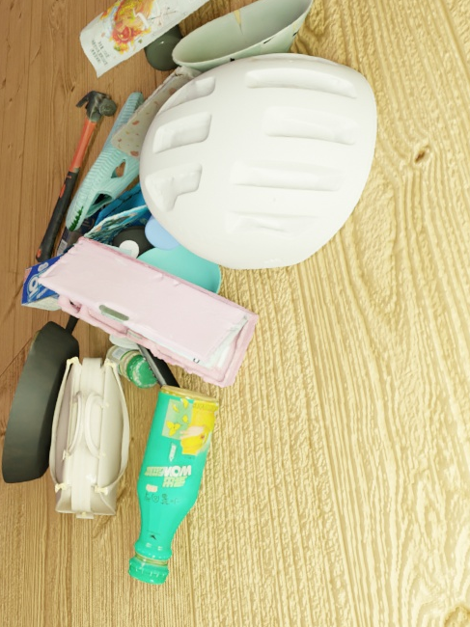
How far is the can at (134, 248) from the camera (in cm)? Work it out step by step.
Endpoints: (140, 226), (113, 343)
Actual size ≈ 15.6 cm
Apparent size = sqrt((140 - 113)^2 + (343 - 226)^2) = 120 px
Focal length ≈ 890 px
Distance = focal length * actual size / apparent size = 890 * 15.6 / 120 = 115.7 cm
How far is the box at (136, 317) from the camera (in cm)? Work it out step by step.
Endpoints: (47, 266), (243, 361)
Actual size ≈ 23.6 cm
Apparent size = sqrt((243 - 47)^2 + (361 - 266)^2) = 218 px
Distance = focal length * actual size / apparent size = 890 * 23.6 / 218 = 96.3 cm
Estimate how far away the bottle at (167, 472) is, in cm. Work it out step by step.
Endpoints: (191, 392), (145, 583)
Actual size ≈ 21.5 cm
Apparent size = sqrt((191 - 145)^2 + (583 - 392)^2) = 196 px
Distance = focal length * actual size / apparent size = 890 * 21.5 / 196 = 97.6 cm
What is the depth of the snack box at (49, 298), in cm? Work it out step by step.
Endpoints: (21, 305), (130, 250)
Actual size ≈ 15.9 cm
Apparent size = sqrt((130 - 21)^2 + (305 - 250)^2) = 122 px
Distance = focal length * actual size / apparent size = 890 * 15.9 / 122 = 116.0 cm
